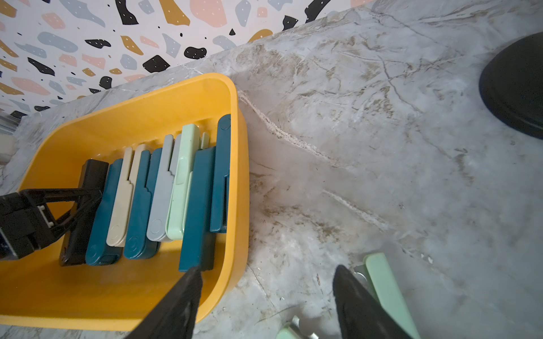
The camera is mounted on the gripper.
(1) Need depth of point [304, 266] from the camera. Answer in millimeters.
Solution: 194 millimeters from the camera.
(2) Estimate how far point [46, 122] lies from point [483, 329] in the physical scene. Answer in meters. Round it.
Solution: Roughly 0.84 meters.
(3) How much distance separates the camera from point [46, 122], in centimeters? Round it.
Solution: Point [46, 122] sits about 49 centimeters away.
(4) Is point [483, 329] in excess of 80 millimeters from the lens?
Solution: Yes.
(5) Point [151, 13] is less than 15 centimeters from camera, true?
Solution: No.
